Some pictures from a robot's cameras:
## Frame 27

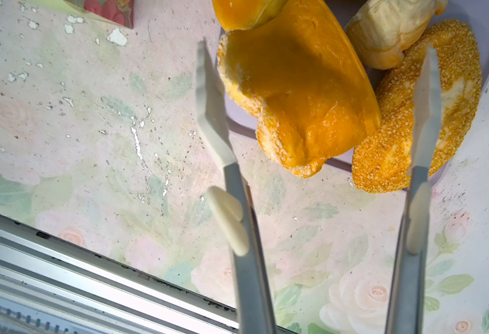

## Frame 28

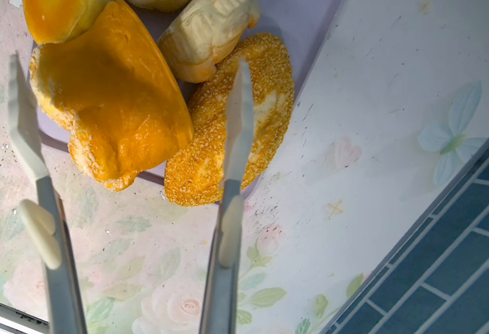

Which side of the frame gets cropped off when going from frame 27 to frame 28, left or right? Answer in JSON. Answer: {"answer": "left"}
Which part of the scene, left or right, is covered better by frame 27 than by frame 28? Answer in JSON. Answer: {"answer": "left"}
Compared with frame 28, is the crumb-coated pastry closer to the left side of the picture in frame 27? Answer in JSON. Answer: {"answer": "no"}
